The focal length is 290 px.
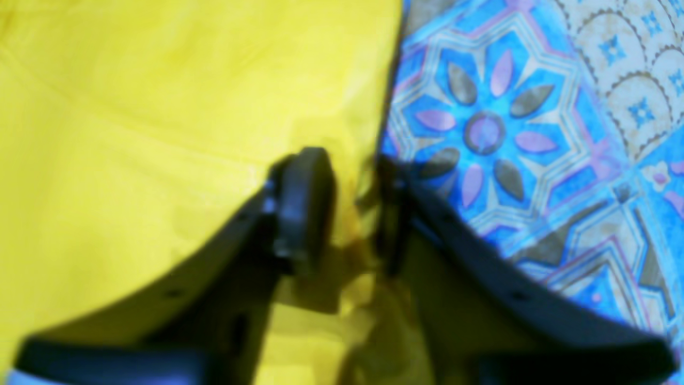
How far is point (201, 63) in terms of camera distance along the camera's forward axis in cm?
13.3

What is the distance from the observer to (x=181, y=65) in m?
0.13

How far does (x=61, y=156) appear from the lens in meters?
0.13
